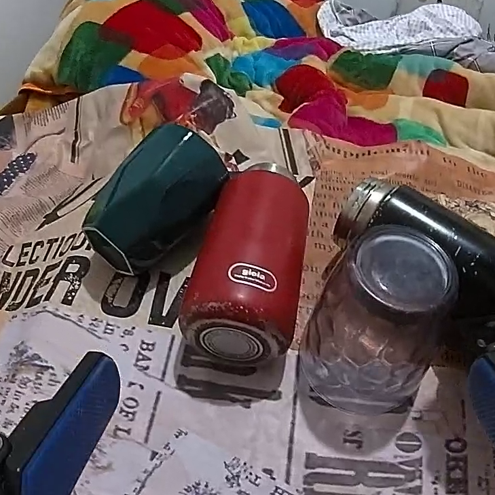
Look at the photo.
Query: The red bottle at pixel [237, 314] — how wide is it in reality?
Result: around 2.1 in
